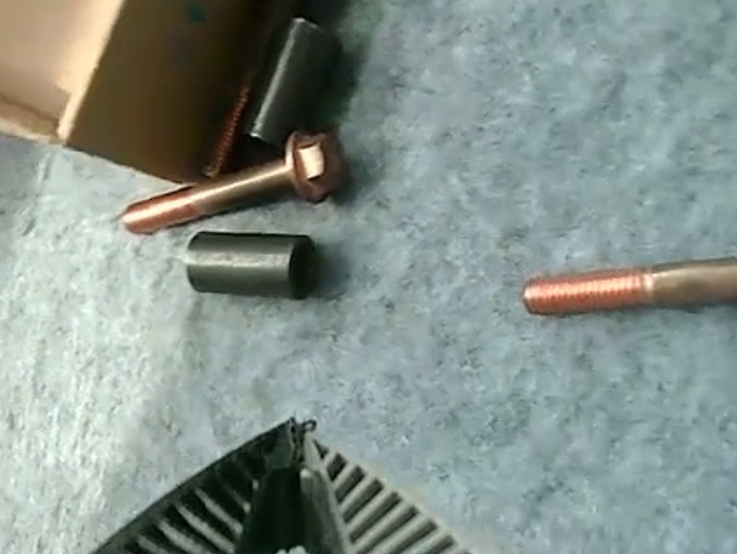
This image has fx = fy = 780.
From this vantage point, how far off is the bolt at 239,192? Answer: Around 22.5 centimeters.
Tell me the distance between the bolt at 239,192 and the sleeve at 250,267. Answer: They're about 2.5 centimeters apart.
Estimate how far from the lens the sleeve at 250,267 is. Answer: 21.4 centimeters from the camera.
